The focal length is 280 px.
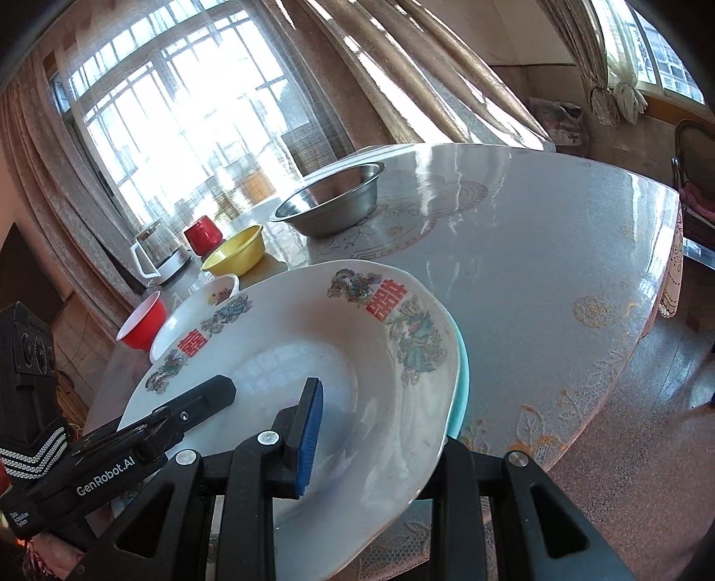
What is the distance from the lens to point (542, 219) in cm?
20.5

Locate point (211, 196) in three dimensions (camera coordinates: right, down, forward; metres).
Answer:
(-0.619, -0.516, 1.024)

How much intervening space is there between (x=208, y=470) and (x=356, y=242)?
280 mm

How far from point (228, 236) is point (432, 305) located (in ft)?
2.272

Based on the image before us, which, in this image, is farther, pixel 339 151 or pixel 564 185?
pixel 339 151

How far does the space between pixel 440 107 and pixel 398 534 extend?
1.178 m

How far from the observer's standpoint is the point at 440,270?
8.37 inches

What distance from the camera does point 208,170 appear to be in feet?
3.157

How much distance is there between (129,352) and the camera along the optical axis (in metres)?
0.409

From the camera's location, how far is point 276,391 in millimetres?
153

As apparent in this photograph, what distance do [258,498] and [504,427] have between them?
0.113 metres

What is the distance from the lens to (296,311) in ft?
0.579

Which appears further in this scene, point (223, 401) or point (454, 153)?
point (454, 153)

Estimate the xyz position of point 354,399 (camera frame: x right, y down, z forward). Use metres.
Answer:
(0.001, 0.041, 0.126)

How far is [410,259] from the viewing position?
241 mm

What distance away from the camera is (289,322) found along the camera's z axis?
178 millimetres

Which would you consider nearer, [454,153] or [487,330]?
[487,330]

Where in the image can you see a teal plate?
[463,380]
